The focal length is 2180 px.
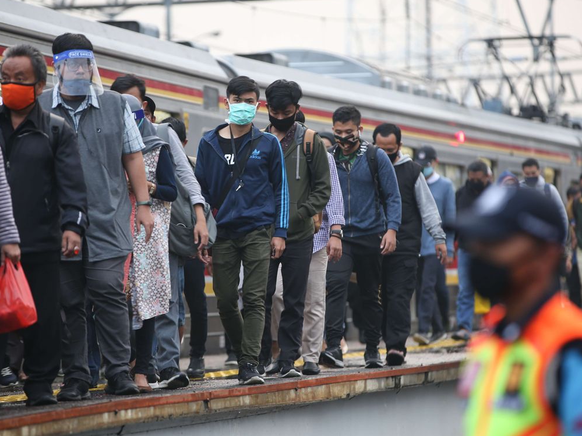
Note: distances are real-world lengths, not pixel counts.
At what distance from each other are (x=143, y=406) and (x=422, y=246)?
1161cm

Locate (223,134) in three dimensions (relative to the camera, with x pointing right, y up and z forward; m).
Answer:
(-0.39, 0.49, 12.67)

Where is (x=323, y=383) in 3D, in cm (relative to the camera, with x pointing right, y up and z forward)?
(18, -94, 1236)

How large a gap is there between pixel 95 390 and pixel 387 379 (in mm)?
2484

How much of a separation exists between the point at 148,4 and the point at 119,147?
26203mm

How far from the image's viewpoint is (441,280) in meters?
21.8

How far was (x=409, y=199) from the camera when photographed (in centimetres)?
1582

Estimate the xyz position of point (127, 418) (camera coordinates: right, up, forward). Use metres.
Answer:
(-0.71, -0.87, 9.51)

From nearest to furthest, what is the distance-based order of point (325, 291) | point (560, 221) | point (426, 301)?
1. point (560, 221)
2. point (325, 291)
3. point (426, 301)

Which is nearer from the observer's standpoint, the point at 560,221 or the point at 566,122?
the point at 560,221

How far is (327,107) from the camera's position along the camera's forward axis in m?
22.7

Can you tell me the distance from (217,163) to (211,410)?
7.54ft

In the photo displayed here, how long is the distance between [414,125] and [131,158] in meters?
15.4

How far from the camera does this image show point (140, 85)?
12.6 metres

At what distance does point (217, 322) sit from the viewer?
65.4ft

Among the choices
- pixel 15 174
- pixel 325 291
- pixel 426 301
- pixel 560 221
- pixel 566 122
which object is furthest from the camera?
pixel 566 122

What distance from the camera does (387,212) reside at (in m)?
14.9

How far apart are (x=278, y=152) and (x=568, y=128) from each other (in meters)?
26.1

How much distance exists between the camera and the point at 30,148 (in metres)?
9.88

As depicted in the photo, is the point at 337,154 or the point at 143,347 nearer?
the point at 143,347

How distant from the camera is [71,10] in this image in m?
36.7

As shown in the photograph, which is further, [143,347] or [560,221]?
[143,347]

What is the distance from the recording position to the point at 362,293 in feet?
50.1
